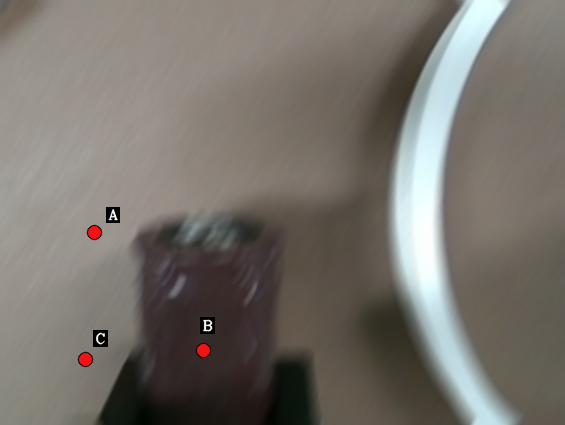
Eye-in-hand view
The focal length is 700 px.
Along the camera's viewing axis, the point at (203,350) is 13 cm out.
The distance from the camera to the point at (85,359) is 19 cm.
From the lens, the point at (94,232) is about 18 cm away.
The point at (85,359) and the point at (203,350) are 7 cm apart.
